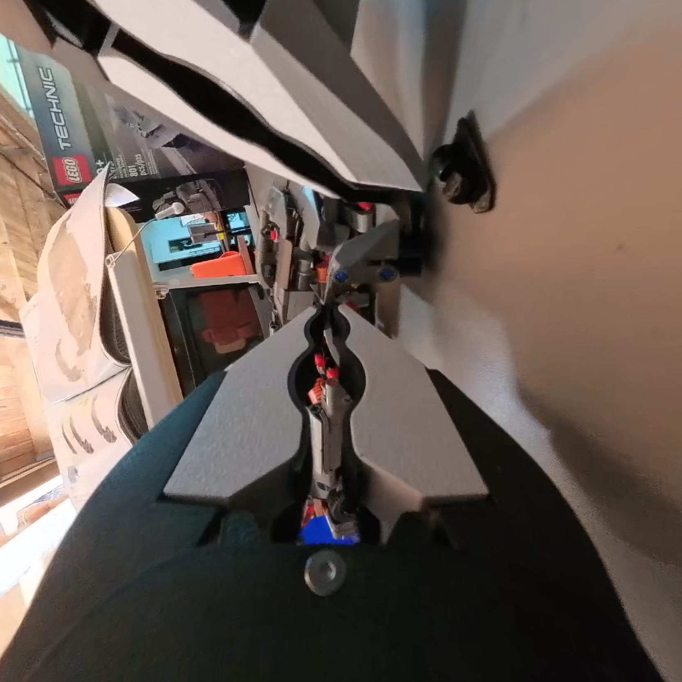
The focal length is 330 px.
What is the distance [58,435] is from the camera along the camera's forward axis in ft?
1.523

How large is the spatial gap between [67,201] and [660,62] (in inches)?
23.85

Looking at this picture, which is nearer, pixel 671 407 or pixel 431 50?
pixel 671 407

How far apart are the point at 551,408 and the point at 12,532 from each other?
4.102 m

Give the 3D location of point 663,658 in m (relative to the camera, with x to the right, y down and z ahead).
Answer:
(0.073, 0.072, 0.078)

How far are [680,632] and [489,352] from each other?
0.071 meters

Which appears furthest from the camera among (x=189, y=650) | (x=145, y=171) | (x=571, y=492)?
(x=145, y=171)

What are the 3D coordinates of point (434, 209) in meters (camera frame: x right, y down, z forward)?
(0.031, -0.044, 0.113)

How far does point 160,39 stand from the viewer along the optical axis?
0.075m

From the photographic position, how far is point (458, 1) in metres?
0.083

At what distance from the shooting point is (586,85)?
2.47 inches

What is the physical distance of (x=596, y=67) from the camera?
60mm

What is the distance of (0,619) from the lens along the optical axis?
2.568 meters

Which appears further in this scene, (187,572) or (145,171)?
(145,171)

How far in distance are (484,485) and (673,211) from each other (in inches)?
2.23

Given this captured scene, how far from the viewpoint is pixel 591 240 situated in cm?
6.9

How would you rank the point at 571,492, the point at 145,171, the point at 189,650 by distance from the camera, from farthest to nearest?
the point at 145,171 → the point at 571,492 → the point at 189,650

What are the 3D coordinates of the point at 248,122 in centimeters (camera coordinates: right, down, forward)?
(-2.9, -6.9, 10.4)

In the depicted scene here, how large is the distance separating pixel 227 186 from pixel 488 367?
1.771 feet

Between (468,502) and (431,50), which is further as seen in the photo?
(431,50)

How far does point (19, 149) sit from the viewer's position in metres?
4.798

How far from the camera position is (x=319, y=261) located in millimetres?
168

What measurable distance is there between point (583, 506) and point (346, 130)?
114 millimetres
